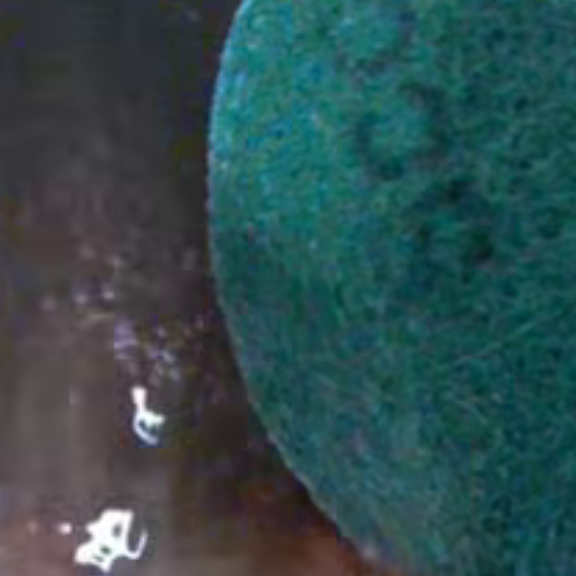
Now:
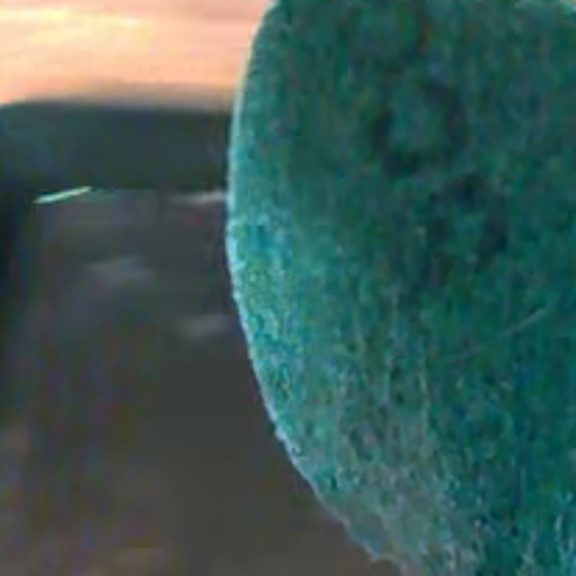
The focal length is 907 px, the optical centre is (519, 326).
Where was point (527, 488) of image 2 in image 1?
moved
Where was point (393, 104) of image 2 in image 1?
moved
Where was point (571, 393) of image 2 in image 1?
moved
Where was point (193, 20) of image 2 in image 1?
out of view
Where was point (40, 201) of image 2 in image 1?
out of view
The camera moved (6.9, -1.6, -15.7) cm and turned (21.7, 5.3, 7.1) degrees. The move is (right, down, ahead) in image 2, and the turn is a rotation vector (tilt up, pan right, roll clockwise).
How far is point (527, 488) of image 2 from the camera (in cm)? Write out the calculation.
Match in image 1: it moved, so can't triangulate
Estimated depth ≈ 7.7 cm
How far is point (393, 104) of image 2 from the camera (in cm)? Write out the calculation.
Match in image 1: it moved, so can't triangulate
Estimated depth ≈ 8.2 cm
